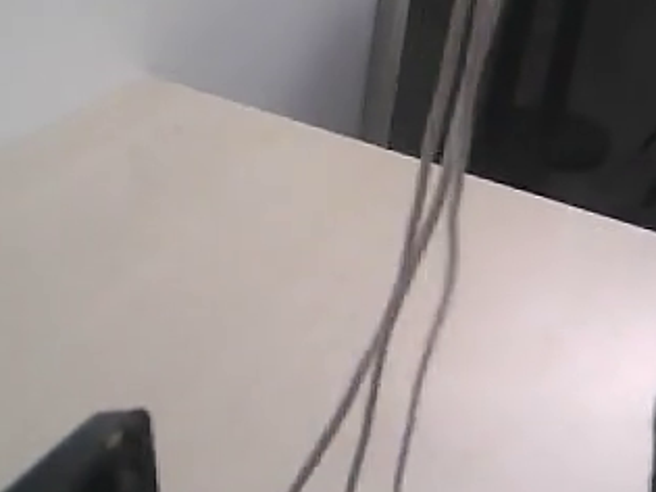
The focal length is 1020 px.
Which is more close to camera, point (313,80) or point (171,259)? Point (171,259) is nearer the lens.
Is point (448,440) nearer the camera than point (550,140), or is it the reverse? I'd say point (448,440).
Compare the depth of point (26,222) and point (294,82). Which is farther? Point (294,82) sits farther back.
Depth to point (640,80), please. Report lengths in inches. It's about 115.4in away.
